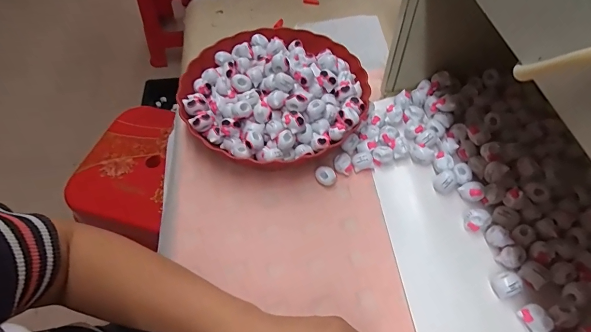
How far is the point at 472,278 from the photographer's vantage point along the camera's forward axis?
0.358 m

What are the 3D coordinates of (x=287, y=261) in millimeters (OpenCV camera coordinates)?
(-9, 104, 380)

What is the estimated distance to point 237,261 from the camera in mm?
385

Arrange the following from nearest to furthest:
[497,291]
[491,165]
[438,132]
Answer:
[497,291] → [491,165] → [438,132]

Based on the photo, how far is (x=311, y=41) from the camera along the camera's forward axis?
0.542 m

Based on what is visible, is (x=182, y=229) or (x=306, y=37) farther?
(x=306, y=37)

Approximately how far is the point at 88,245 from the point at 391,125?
14.64 inches

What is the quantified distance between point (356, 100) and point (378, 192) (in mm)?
118

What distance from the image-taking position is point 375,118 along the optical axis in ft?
1.542

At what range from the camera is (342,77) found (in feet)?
1.541

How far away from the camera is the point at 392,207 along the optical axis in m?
0.419

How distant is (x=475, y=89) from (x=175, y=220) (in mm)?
431

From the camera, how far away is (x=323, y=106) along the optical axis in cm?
44.2

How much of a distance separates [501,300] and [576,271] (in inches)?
3.19

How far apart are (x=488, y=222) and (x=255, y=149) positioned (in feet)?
0.897

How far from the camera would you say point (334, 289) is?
0.364 m

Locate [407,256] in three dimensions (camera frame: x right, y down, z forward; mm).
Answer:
(123, 100, 382)

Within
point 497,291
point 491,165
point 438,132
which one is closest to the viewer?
point 497,291

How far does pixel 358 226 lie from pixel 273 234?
0.097m

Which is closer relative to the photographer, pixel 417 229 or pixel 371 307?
pixel 371 307

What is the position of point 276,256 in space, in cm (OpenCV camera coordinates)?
(-2.1, 10.0, 38.4)

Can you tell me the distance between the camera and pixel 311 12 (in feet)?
2.280

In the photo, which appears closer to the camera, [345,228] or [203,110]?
[345,228]
